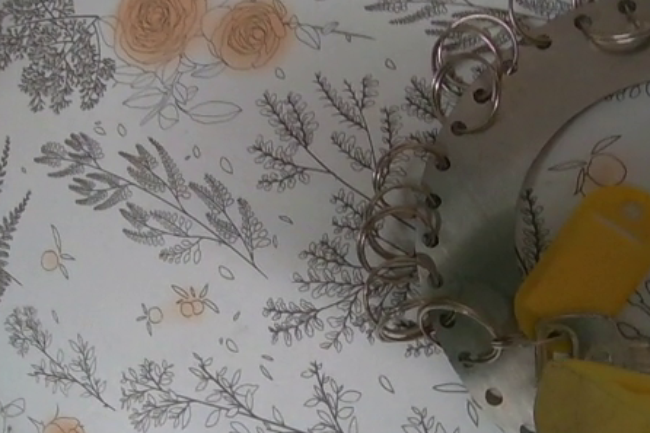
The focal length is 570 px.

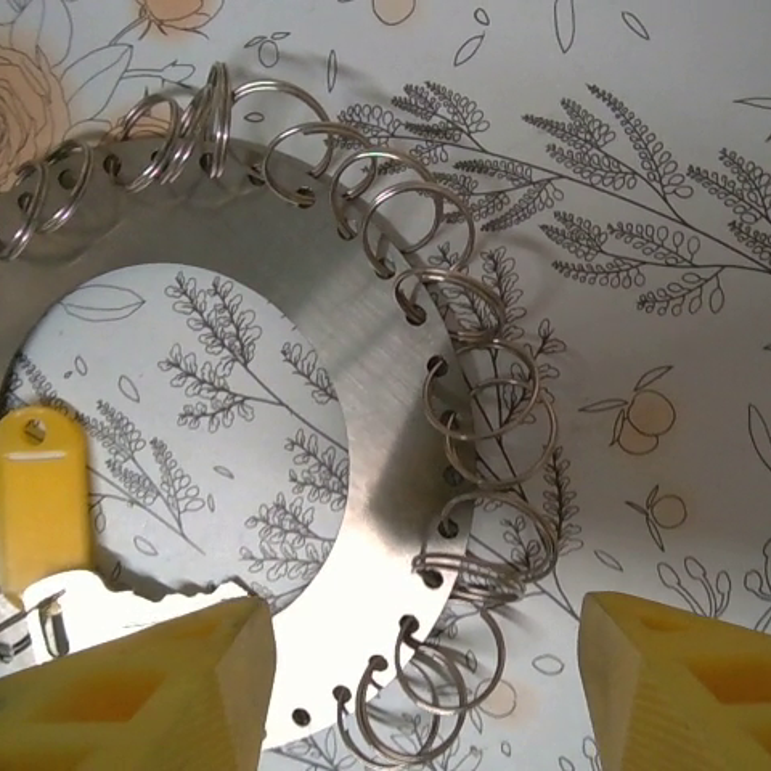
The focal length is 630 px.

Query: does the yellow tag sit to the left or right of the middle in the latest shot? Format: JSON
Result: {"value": "left"}
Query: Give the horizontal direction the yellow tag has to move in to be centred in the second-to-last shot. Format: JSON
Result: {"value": "left"}
